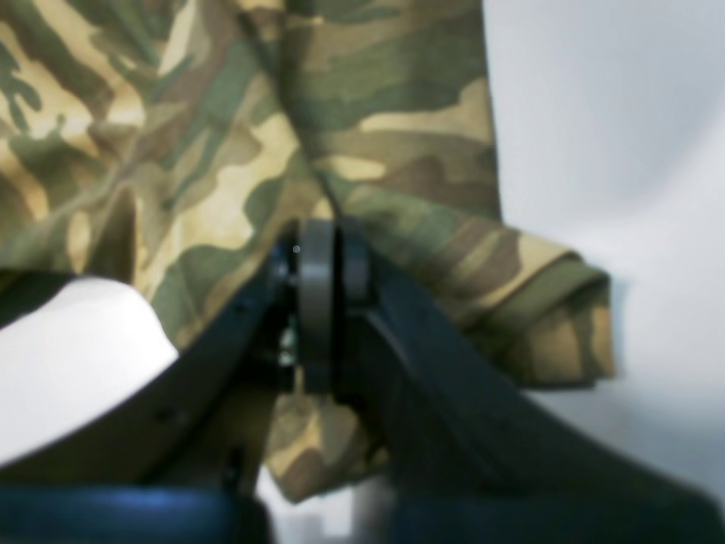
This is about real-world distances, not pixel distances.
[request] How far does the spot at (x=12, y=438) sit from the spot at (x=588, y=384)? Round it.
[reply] 19 centimetres.
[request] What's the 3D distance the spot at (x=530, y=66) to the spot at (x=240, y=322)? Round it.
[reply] 10 centimetres.
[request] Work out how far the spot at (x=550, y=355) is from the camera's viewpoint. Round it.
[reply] 11 centimetres.
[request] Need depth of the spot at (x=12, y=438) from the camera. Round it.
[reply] 14 centimetres.
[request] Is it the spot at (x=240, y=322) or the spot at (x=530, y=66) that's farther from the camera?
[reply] The spot at (x=530, y=66).
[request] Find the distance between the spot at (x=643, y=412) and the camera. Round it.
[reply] 11 centimetres.
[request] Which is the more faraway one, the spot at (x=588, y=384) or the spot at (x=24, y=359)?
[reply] The spot at (x=24, y=359).
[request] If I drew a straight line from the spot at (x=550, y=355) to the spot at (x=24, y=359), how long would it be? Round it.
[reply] 17 centimetres.
